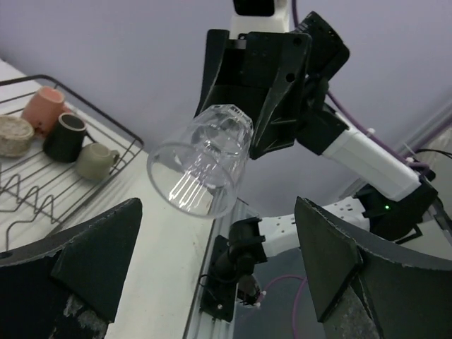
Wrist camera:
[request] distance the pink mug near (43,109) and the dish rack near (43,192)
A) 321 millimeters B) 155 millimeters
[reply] B) 155 millimeters
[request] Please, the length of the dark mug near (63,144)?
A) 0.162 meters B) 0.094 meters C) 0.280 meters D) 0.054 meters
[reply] B) 0.094 meters
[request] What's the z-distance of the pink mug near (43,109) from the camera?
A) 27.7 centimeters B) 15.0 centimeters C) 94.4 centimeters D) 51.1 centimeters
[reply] D) 51.1 centimeters
